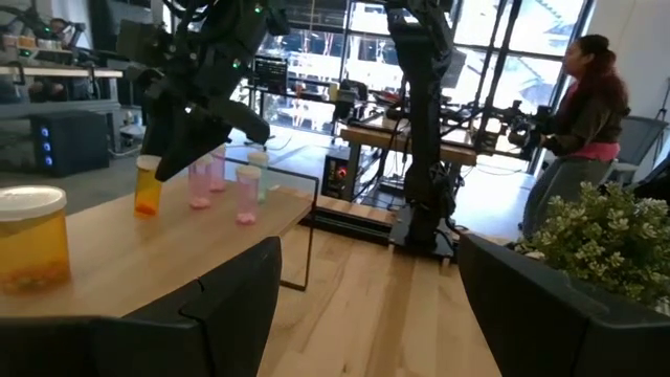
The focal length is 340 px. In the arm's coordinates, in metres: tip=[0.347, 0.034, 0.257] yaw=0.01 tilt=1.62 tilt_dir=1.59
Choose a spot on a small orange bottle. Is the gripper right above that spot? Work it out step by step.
Small orange bottle: pixel (150, 186)
Where the gripper would land: below the image
Offset right in the image ≈ -0.191 m
Offset up in the image ≈ 0.226 m
Image right, in the arm's axes = (cos(yaw), sin(yaw)) = (cos(0.01), sin(0.01)) = (1.000, 0.010)
Image up, in the arm's axes = (-sin(yaw), cos(yaw)) = (-0.010, 1.000)
Move = offset right × image right + offset up × image up = -0.191 × (1.000, 0.010) + 0.226 × (-0.010, 1.000) = (-0.193, 0.224) m
New position = tip + move = (0.347, 0.034) + (-0.193, 0.224) = (0.154, 0.258) m
Length of the move = √((-0.193)² + 0.224²) = 0.296 m
Lined up (within 0.02 m)? 0.296 ≥ 0.02, so no
